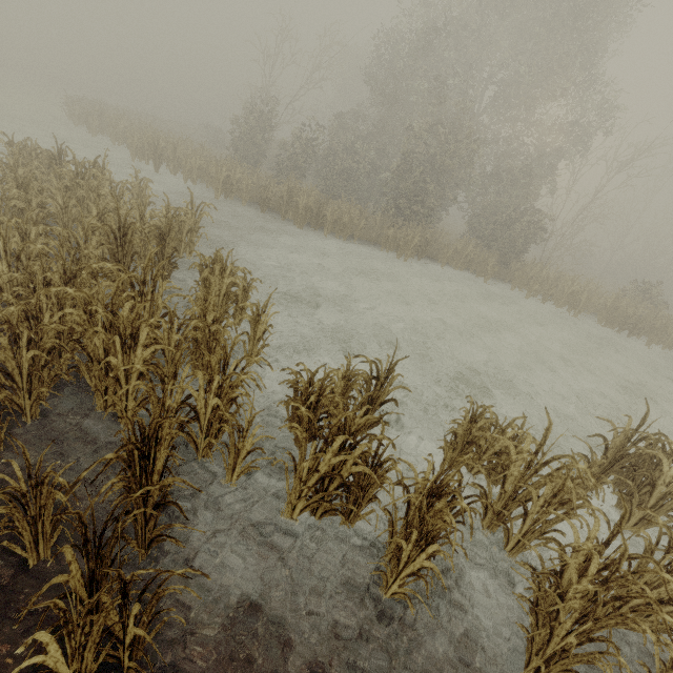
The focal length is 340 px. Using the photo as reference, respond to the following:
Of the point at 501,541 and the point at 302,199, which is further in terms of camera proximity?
the point at 302,199

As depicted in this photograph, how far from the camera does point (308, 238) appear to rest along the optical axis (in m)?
16.4

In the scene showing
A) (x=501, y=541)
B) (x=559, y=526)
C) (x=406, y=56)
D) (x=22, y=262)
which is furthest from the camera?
(x=406, y=56)

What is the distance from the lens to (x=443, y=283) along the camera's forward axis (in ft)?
54.5

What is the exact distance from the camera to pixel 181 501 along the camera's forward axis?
3893mm

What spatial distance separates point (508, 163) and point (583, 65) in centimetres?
519

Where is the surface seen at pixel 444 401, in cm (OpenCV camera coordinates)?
(240, 144, 751)

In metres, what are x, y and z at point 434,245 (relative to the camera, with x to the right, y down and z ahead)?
(6.17, -5.71, 21.11)

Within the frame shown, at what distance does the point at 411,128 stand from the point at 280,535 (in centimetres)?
2017

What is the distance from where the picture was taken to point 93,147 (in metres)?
20.6

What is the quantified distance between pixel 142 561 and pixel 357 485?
2.23 metres

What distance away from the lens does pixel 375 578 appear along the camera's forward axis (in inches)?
149

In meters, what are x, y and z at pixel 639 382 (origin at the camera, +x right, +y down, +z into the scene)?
(11.22, 1.69, 12.45)

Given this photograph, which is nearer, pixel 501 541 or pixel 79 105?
pixel 501 541

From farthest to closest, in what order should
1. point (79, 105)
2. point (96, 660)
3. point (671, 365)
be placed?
point (79, 105), point (671, 365), point (96, 660)

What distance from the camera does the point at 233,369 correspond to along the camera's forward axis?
165 inches

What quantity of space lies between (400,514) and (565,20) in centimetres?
2307

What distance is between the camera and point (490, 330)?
12.7 meters

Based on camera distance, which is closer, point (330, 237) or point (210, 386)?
point (210, 386)

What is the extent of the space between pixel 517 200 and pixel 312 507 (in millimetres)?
21775

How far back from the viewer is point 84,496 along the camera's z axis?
11.8 feet

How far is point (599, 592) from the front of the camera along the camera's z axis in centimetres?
285

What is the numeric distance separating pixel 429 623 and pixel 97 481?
3.95 metres
